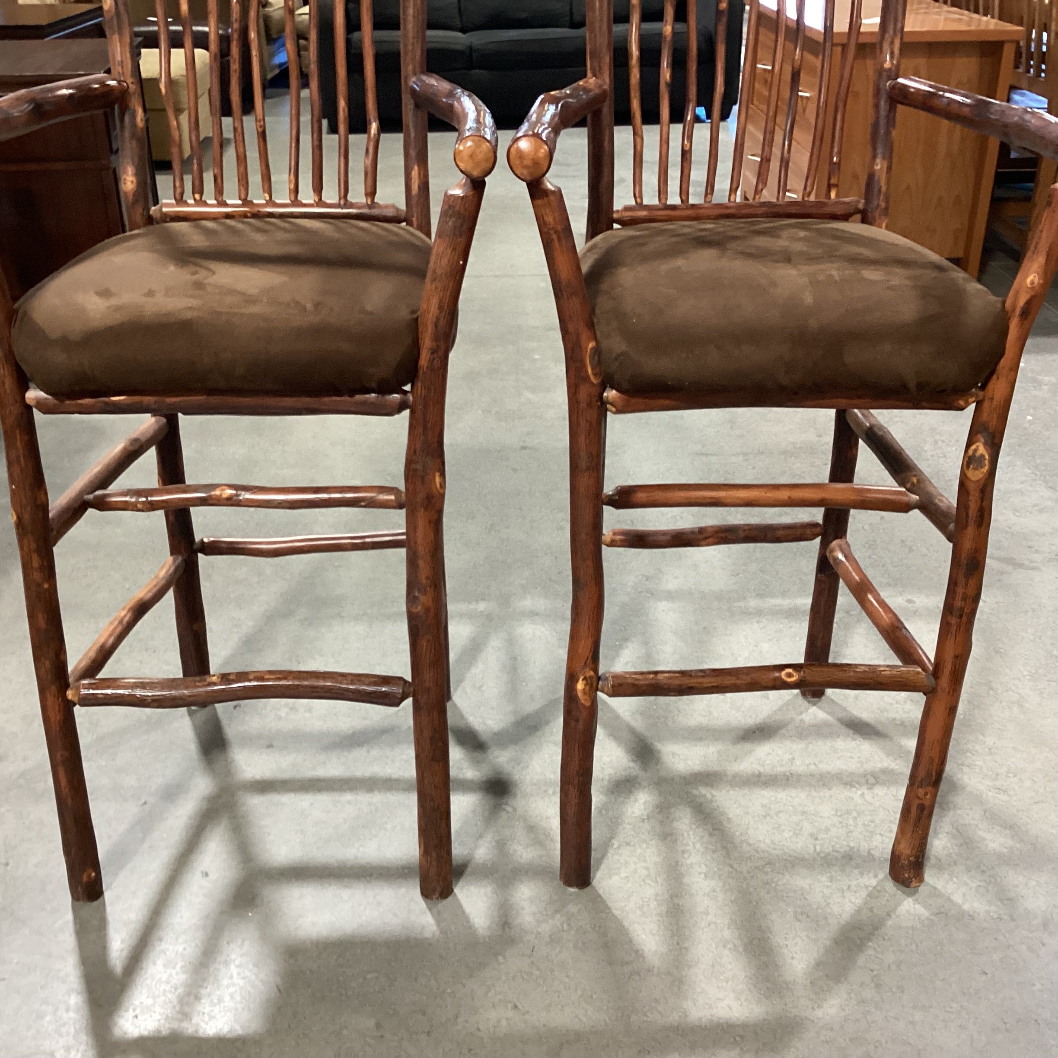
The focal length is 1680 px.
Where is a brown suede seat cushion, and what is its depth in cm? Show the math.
Location: (787, 311)
Opposite edges: (591, 295), (1003, 327)
Span in the image = sqrt((1003 - 591)^2 + (327 - 295)^2) = 413 px
Physical span: about 50.4 cm
Depth = focal length * physical span / span in the image = 1680 * 50.4 / 413 = 205.0 cm
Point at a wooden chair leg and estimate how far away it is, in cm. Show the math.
Location: (430, 657)
Opposite edges: (417, 395), (438, 898)
Span in the image = sqrt((438 - 417)^2 + (898 - 395)^2) = 503 px
Physical span: about 65.8 cm
Depth = focal length * physical span / span in the image = 1680 * 65.8 / 503 = 219.8 cm
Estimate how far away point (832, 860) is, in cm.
241.4
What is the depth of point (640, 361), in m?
2.026
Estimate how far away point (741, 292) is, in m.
2.063
